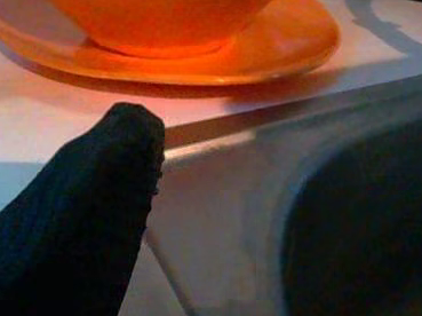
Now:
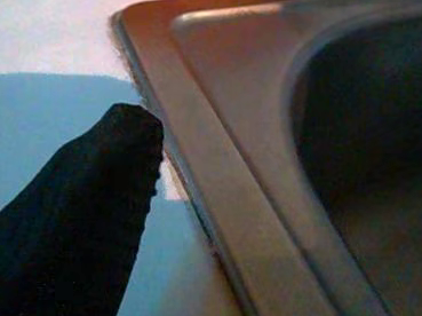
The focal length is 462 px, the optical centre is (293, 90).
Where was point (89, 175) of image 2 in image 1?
on the gripper
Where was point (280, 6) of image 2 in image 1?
[251, 134]
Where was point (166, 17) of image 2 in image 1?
hidden
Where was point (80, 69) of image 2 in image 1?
hidden
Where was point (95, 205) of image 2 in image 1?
on the gripper
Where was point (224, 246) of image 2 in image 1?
out of view
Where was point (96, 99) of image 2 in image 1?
hidden
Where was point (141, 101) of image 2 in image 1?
hidden
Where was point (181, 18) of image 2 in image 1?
hidden
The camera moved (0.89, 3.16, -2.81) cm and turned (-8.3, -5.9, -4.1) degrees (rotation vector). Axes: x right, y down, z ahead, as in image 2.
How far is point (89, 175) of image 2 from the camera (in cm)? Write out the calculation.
In image 1: it moves with the camera, so can't triangulate
Depth ≈ 7.2 cm
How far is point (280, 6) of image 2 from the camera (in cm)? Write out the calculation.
In image 1: (251, 134)
Lens distortion: small
Corrected for the turn = (251, 134) rotated by (8.3, 5.9, 4.1) degrees = (298, 65)
Shift in y = 65 - 6 = 59 px
Pixels from centre = 65 - 90 = -25 px
Depth = (focal length * move down - pixels from centre * move ahead) / shift = (462 * 3.16 - (-25) * (-2.81)) / 59 = (1459.92 - 70.25) / 59 = 1389.67 / 59 = 23.6 cm
